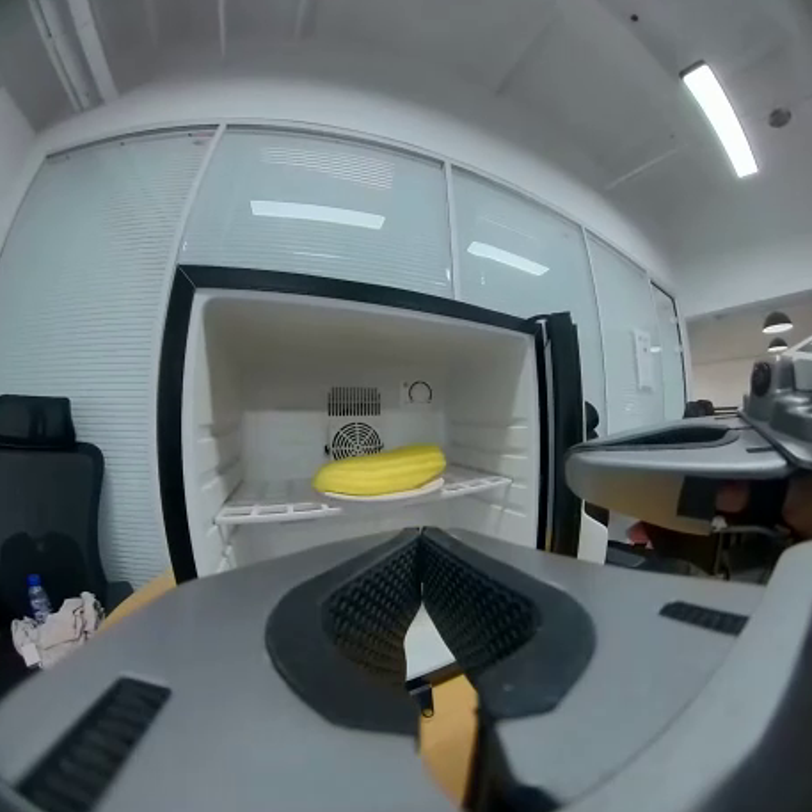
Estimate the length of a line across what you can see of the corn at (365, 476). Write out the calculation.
Actual size ≈ 14.2 cm
Endpoints: (315, 487), (444, 460)
Size in pixels = √((444 - 315)² + (487 - 460)²) = 132 px
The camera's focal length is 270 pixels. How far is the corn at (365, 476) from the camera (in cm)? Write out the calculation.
Distance from the camera = focal length · actual size / size in pixels = 270 · 14.2 / 132 = 29.0 cm
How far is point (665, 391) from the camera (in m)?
1.884
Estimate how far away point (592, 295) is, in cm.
143.1
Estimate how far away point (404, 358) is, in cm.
39.4
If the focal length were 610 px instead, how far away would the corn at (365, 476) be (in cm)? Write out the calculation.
Distance from the camera = focal length · actual size / size in pixels = 610 · 14.2 / 132 = 65.6 cm
